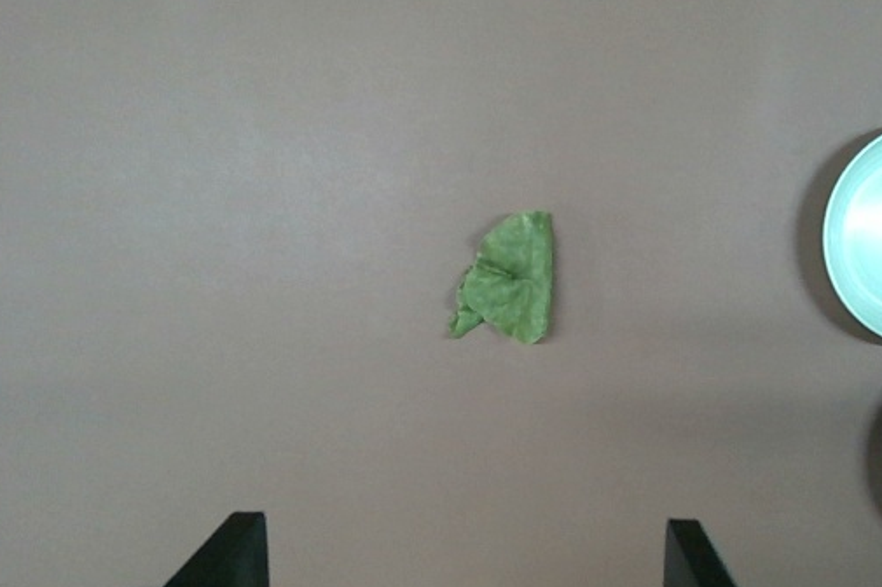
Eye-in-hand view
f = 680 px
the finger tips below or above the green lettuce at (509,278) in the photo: Below.
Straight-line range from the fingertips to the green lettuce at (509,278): 43 centimetres.
